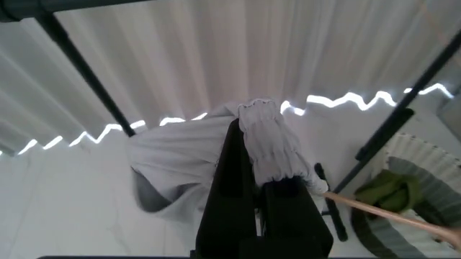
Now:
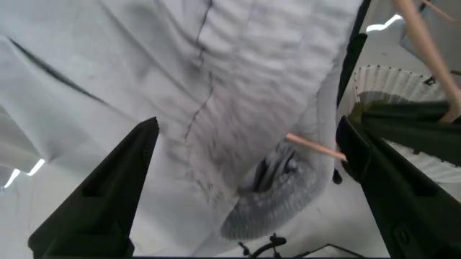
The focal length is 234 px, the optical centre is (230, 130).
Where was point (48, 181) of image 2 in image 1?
[59, 159]
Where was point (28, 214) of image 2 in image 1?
[32, 186]
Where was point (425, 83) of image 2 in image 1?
[459, 167]
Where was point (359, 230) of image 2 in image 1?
out of view
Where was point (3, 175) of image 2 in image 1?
[21, 141]
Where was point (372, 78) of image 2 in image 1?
[403, 146]
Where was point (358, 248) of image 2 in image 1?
out of view
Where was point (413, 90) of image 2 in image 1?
[445, 170]
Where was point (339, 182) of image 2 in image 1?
[345, 240]
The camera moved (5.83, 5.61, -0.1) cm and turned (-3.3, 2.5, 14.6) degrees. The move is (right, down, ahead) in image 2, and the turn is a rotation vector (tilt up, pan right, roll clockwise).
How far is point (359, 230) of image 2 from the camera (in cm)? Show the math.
Same point in image 1: out of view, so can't triangulate
Depth ≈ 106.7 cm
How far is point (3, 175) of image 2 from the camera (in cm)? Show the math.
Same point in image 1: (21, 141)
Lens distortion: small
With the camera's turn undone = (21, 141) rotated by (3.3, -2.5, -14.6) degrees = (12, 183)
Disparity in x = 12 - 3 = 9 px, too small to triangulate
Depth ≈ 143.5 cm
